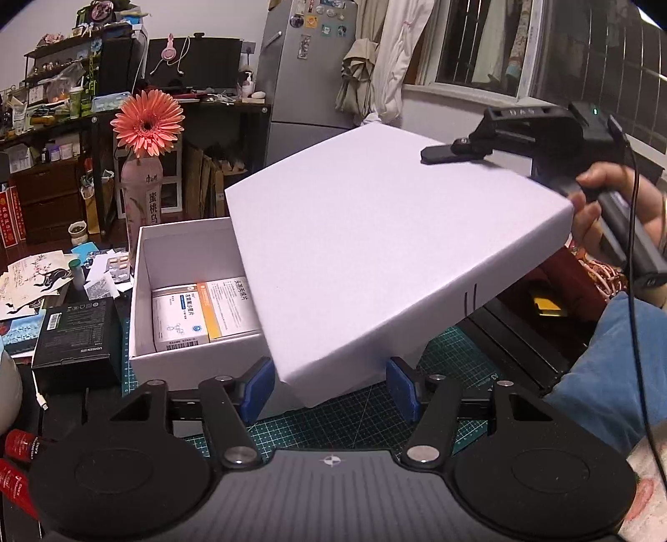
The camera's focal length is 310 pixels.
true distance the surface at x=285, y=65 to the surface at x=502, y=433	67.7 in
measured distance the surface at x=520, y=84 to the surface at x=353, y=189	48.6 in
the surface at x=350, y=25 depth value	48.2 in
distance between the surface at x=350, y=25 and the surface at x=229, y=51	30.9 in
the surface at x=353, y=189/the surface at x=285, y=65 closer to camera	The surface at x=353, y=189
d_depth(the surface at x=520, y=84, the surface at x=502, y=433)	31.6 in
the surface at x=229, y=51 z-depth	56.9 in
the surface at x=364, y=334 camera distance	5.3 in
